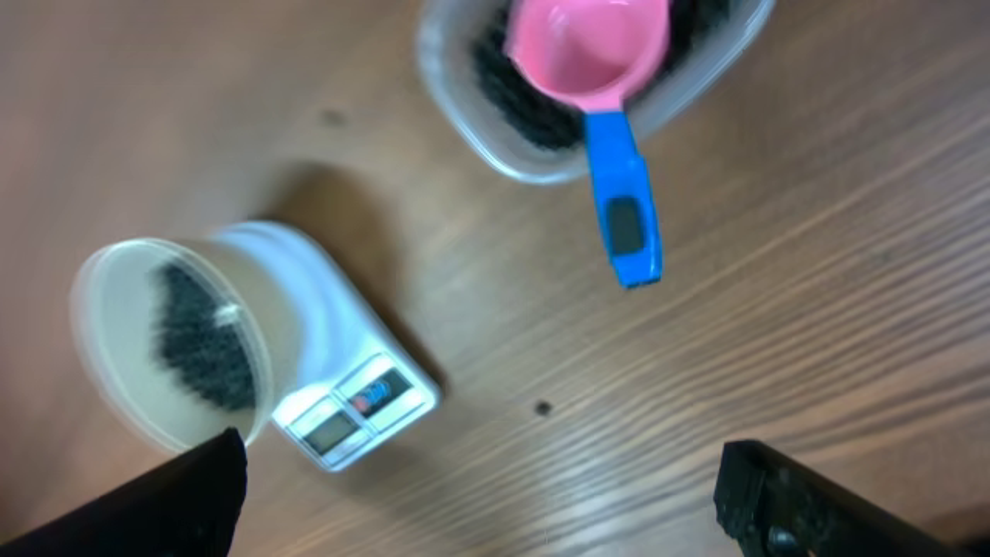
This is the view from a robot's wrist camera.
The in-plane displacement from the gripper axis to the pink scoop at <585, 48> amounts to 4.7 centimetres to the right and 7.1 centimetres up.
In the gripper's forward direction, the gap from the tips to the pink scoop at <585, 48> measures 20.6 centimetres.
